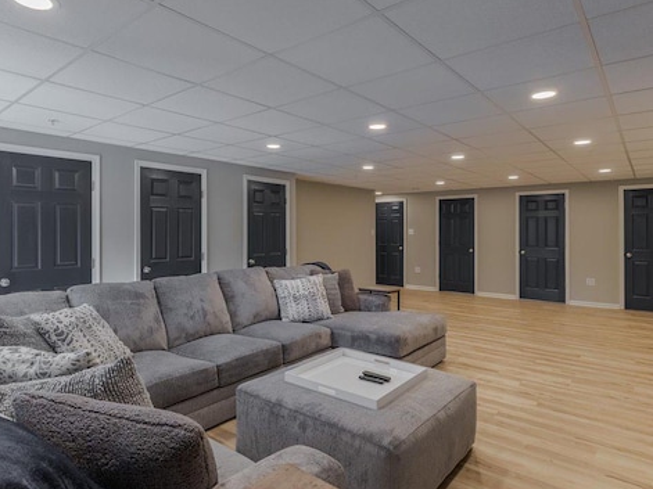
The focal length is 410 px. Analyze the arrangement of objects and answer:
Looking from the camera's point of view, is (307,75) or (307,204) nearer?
(307,75)

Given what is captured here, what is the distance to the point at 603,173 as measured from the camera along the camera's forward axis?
259 inches

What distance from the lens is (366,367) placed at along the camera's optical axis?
8.88ft

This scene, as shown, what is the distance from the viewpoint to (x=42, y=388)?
4.22 feet

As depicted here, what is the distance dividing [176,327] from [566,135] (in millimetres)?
3846

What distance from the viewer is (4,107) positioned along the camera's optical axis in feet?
9.98

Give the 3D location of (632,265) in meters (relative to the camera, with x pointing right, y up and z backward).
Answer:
(5.18, -0.33, -7.28)

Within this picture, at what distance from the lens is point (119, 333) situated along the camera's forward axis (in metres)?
2.82

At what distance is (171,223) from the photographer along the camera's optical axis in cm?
502

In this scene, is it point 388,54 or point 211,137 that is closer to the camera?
point 388,54

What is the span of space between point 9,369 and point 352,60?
6.92ft

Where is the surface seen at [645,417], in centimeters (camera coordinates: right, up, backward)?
(228, -123, -313)

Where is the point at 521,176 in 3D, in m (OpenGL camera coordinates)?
(3.18, 1.13, -6.85)

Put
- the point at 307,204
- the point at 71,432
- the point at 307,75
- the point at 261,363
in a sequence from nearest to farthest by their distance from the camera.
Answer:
1. the point at 71,432
2. the point at 307,75
3. the point at 261,363
4. the point at 307,204

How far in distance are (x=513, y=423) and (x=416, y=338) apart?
39.9 inches

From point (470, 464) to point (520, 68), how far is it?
2.26 meters

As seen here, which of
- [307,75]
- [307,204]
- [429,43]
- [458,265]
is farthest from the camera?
[458,265]

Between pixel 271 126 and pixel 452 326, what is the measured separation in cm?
395

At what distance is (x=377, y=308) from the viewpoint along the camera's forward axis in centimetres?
464

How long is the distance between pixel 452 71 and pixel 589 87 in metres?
0.98

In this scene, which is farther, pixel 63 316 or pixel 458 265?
pixel 458 265

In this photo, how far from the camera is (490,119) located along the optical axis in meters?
3.38

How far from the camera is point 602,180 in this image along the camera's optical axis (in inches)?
292
